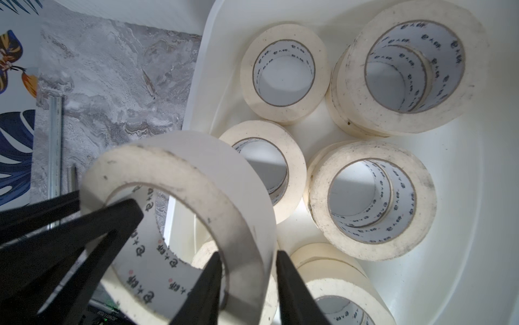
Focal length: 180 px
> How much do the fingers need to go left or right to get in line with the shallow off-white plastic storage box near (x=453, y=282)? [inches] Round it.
Best guess: 9 in to the right.
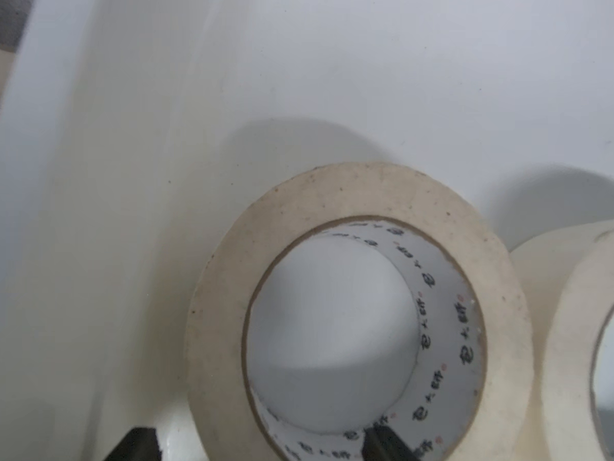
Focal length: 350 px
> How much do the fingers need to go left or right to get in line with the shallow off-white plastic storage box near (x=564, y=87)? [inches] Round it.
Best guess: 6 in to the right.
